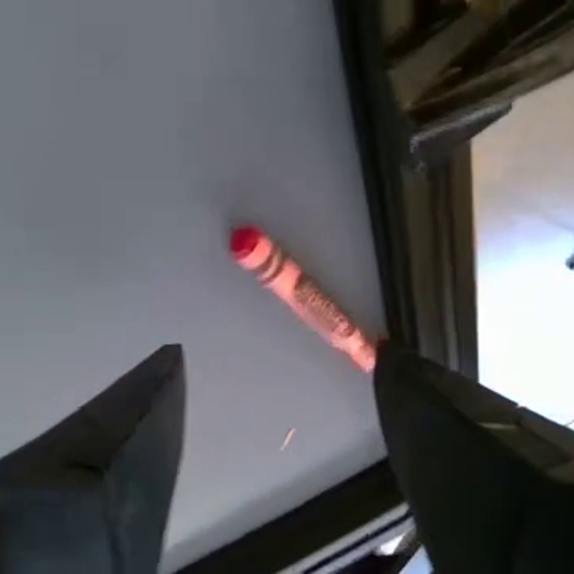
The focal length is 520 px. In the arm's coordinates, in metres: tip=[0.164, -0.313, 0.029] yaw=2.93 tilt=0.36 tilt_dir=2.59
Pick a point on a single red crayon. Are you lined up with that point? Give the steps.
Single red crayon: at (300, 295)
Where the gripper would land: (222, 295)
Error right in the image ≈ 0.022 m
Error up in the image ≈ -0.001 m
Image right, in the arm's axes = (cos(yaw), sin(yaw)) = (cos(2.93), sin(2.93)) = (-0.978, 0.210)
Image up, in the arm's axes = (-sin(yaw), cos(yaw)) = (-0.210, -0.978)
Move = error right × image right + error up × image up = 0.022 × (-0.978, 0.210) + (-0.001) × (-0.210, -0.978) = (-0.021, 0.006) m
New position = tip + move = (0.164, -0.313) + (-0.021, 0.006) = (0.143, -0.307) m
Length of the move = √((-0.021)² + 0.006²) = 0.022 m
Lined up (within 0.02 m)? 0.022 ≥ 0.02, so no
